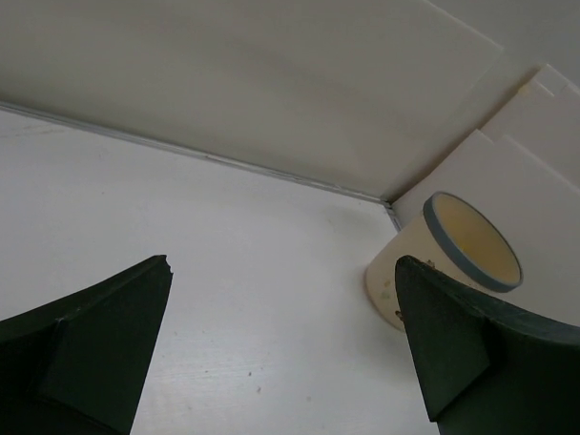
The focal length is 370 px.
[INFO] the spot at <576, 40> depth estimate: 94 centimeters
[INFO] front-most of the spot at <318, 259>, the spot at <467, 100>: the spot at <318, 259>
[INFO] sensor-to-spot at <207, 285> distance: 64 centimeters
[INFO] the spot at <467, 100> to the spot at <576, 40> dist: 29 centimeters
